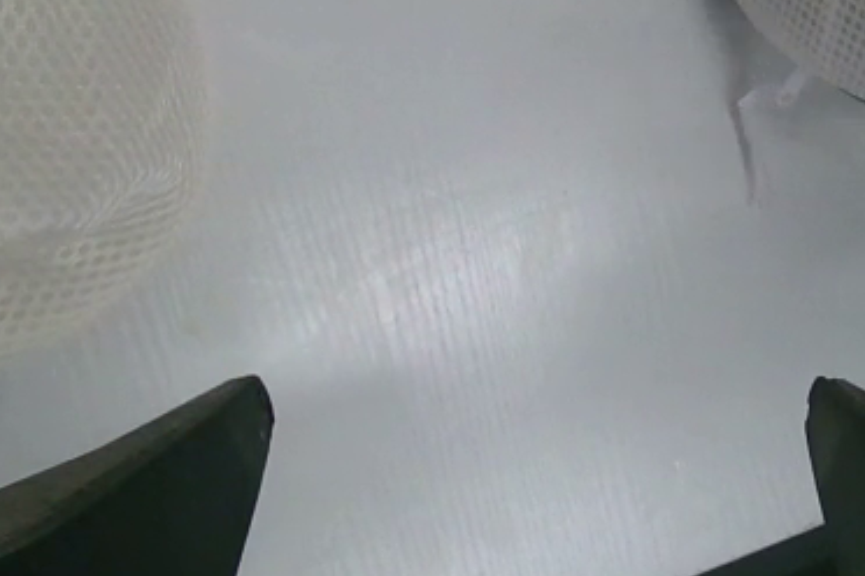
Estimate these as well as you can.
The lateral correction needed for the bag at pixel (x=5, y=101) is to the left.
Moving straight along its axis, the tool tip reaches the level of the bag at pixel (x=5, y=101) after 9.3 centimetres.
